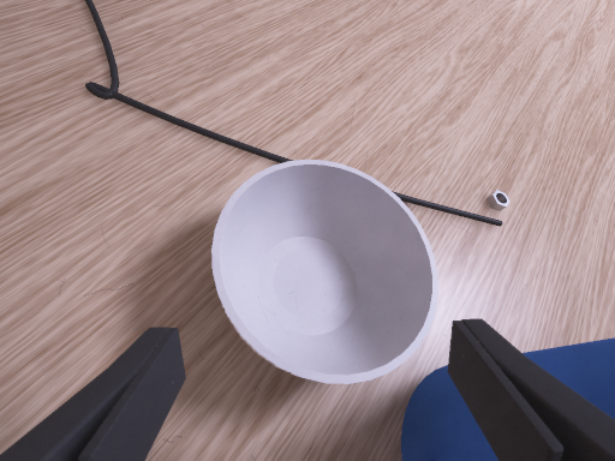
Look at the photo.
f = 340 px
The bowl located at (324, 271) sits 18.5 centimeters from the camera.
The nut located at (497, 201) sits 24.5 centimeters from the camera.
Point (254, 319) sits 15.2 centimeters from the camera.
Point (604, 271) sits 25.3 centimeters from the camera.
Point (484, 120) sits 29.8 centimeters from the camera.
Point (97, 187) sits 17.5 centimeters from the camera.
